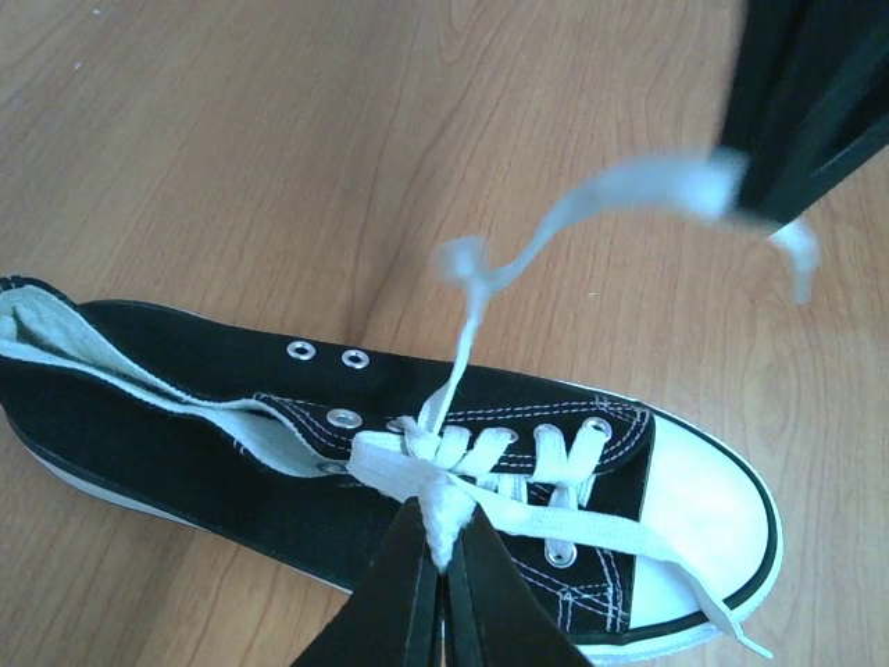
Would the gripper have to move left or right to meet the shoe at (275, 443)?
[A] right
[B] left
[B]
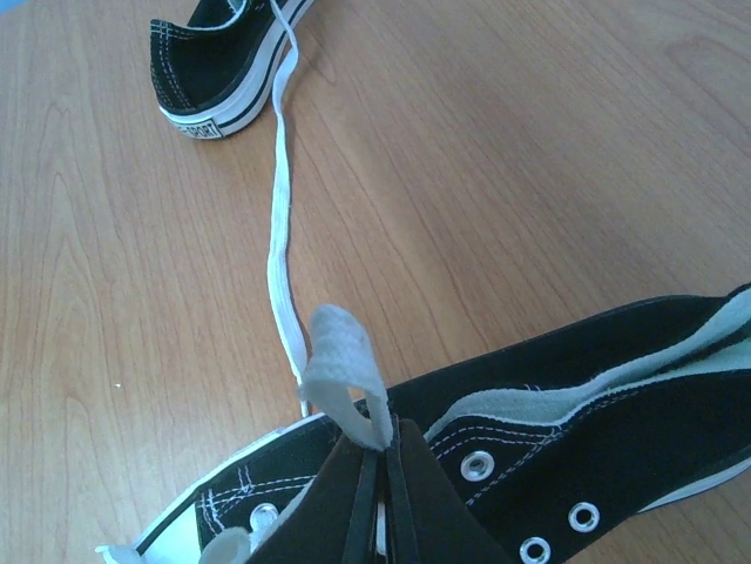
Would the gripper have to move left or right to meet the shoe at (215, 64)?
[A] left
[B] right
[A]
